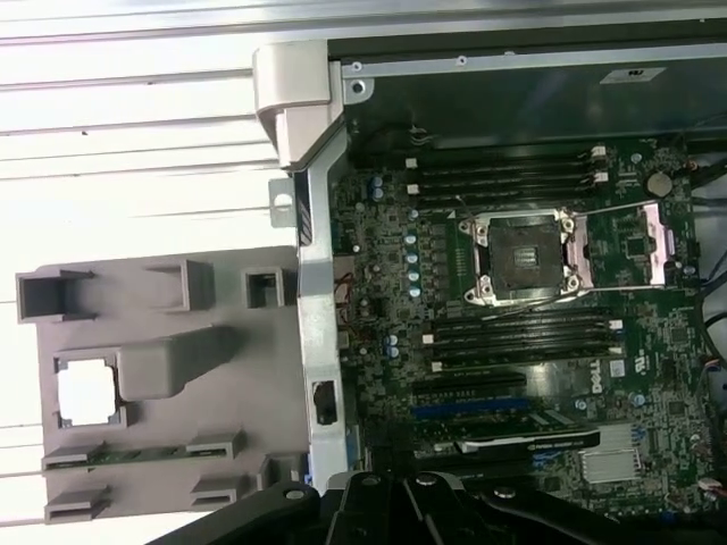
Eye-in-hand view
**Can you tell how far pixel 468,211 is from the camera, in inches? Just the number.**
14.2

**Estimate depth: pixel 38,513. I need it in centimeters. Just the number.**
36.4

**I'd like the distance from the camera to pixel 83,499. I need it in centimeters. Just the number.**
34.1

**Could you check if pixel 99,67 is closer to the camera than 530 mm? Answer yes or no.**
Yes

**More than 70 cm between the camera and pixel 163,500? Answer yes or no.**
No

